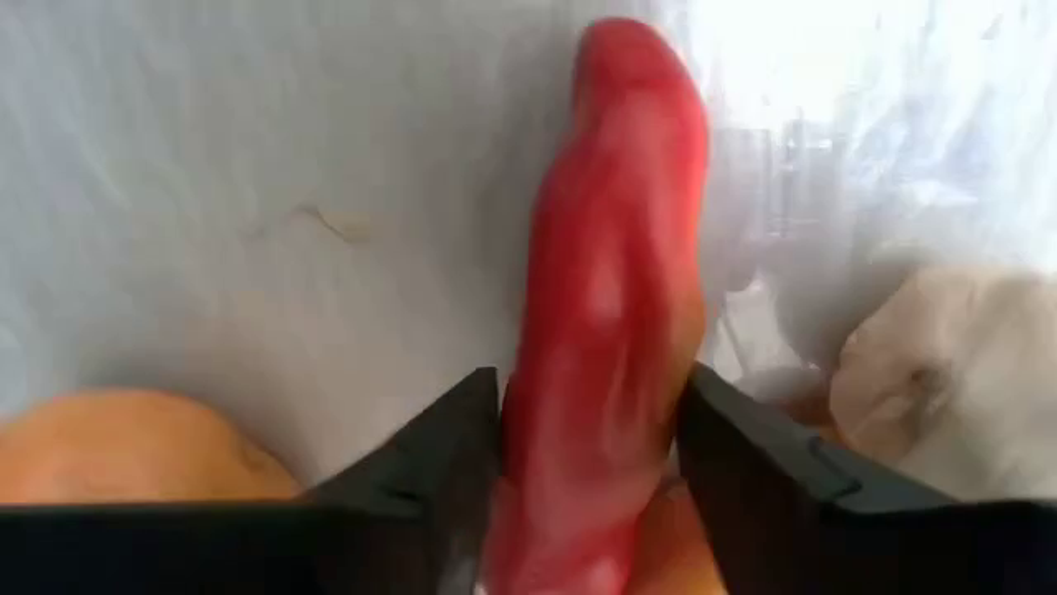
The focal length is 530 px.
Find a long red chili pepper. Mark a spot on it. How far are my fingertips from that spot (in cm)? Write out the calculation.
Where the fingertips would meet: pixel (583, 391), depth ≈ 10.9 cm
Long red chili pepper: pixel (615, 304), depth ≈ 8.8 cm
Ahead = object depth − fingertip depth = 8.8 − 10.9 = -2.1 cm
Right of the fingertips ≈ 0.3 cm
Down from the fingertips ≈ -1.8 cm
Straight-line distance = √(ahead² + right² + down²) = √((-2.1)² + 0.3² + (-1.8)²) = 2.8 cm
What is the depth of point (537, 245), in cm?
9.1
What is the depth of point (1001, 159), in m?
0.10
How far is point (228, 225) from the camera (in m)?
0.12
